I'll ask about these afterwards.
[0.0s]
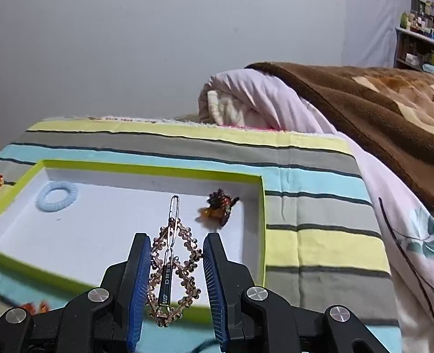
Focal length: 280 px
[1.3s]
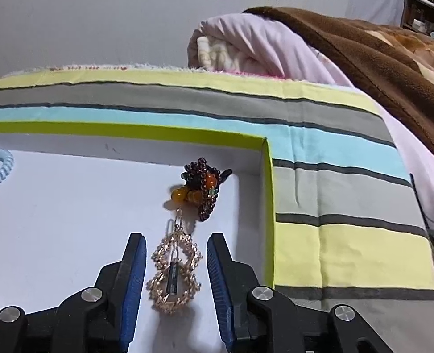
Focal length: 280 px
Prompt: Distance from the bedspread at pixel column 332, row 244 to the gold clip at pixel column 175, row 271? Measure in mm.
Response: Approx. 98 millimeters.

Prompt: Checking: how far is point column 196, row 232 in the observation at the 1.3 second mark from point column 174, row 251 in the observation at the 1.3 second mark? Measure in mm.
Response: Approx. 19 millimeters.

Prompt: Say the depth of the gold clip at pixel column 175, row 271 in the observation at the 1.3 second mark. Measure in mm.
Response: Approx. 143 millimeters.

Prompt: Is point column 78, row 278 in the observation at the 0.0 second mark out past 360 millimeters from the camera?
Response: No.

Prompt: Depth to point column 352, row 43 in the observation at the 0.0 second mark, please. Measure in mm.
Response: Approx. 1571 millimeters.

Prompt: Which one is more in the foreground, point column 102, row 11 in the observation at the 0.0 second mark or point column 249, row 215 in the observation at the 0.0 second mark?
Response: Point column 249, row 215 in the observation at the 0.0 second mark.

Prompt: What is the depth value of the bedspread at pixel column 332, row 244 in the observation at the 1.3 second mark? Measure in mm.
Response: Approx. 159 millimeters.

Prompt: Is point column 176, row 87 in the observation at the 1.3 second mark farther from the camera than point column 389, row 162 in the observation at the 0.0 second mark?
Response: No.

